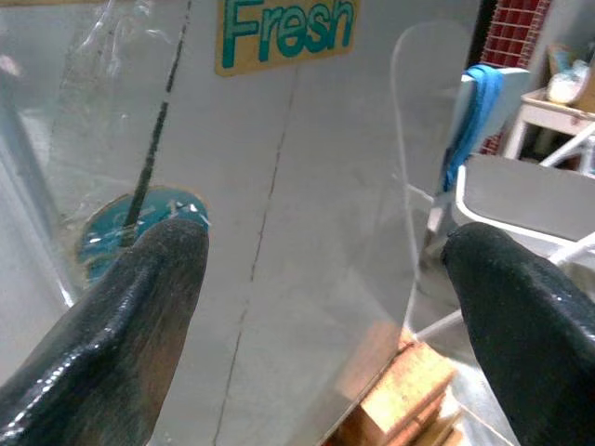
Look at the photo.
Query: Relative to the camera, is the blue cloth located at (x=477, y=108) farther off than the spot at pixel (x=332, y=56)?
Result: yes
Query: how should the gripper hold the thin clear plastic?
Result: Gently, with a light pinch
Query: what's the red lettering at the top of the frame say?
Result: The lettering is green, not red, and it reads "Fresh".
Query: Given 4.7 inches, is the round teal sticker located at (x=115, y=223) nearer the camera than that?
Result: no
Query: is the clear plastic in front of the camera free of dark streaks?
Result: No, dark lines run down across it.
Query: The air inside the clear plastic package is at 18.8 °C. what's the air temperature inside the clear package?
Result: 18.8 °C
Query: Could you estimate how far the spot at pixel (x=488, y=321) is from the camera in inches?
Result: 3.2 inches
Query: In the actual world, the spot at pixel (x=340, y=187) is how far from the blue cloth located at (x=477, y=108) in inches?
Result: 29.2 inches
